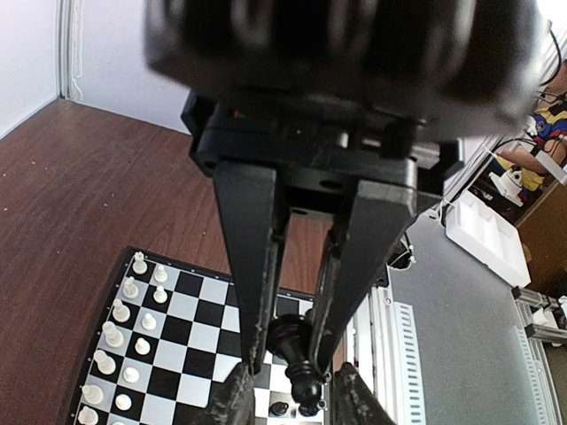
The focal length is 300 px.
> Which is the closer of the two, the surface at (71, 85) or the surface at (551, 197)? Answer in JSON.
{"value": "surface at (71, 85)"}
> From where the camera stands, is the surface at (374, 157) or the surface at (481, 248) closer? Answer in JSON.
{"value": "surface at (374, 157)"}
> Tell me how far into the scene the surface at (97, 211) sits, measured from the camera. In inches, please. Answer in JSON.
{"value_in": 14.9}
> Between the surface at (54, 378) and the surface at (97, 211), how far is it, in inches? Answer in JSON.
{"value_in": 9.7}
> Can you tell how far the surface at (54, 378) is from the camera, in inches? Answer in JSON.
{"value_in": 8.5}
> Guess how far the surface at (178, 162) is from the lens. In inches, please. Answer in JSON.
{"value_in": 20.1}
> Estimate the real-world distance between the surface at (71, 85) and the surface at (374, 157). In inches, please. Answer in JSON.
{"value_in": 31.7}
